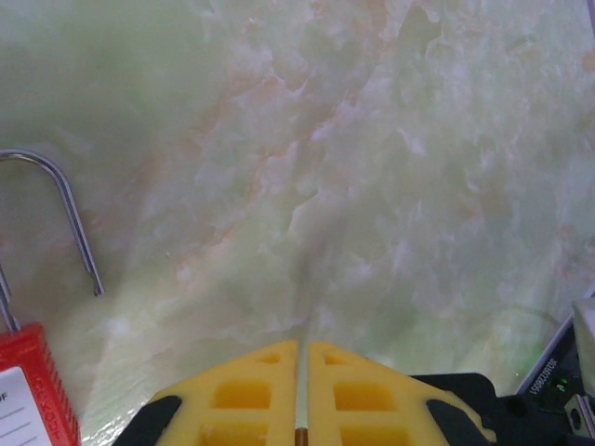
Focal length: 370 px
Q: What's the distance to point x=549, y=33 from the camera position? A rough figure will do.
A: 13 inches.
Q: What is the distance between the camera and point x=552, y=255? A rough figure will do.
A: 13 inches.
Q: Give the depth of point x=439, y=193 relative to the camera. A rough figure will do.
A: 10 inches.
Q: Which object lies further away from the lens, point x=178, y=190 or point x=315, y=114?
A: Point x=315, y=114.
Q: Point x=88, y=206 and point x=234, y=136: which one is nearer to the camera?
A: Point x=88, y=206.
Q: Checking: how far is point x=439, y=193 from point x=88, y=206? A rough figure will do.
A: 8 inches.
